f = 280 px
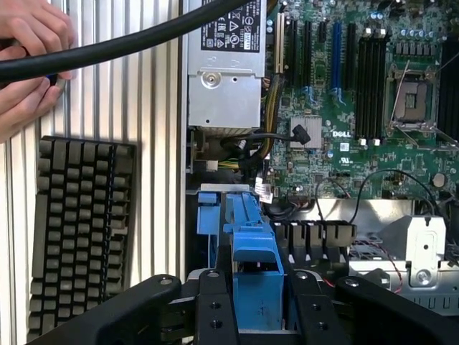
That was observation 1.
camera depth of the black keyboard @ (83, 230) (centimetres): 38
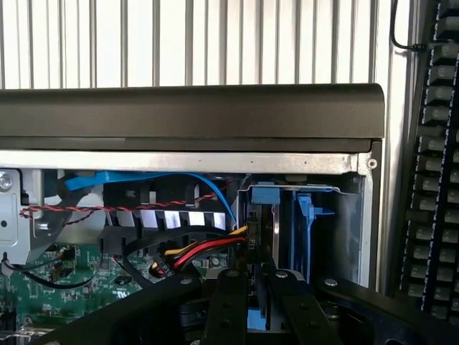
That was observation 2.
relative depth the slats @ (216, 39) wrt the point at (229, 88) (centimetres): 17
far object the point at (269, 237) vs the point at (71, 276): point at (71, 276)
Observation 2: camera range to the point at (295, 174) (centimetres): 16
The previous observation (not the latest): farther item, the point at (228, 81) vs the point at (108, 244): point at (108, 244)
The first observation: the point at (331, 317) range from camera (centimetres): 8
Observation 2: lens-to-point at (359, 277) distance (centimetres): 15
